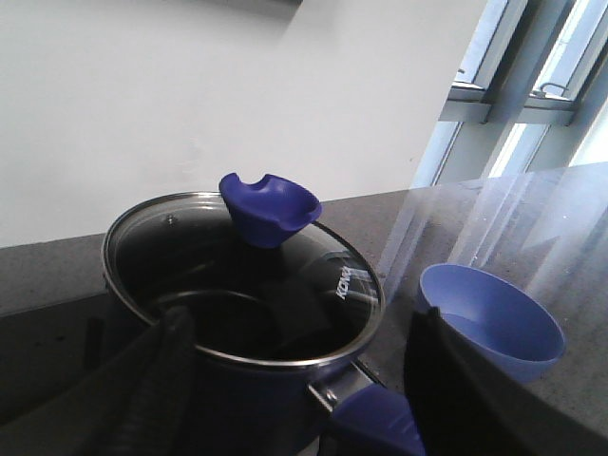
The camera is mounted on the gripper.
I need the distance between the fingertips and the lid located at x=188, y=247. Measure in millimetres. -> 228
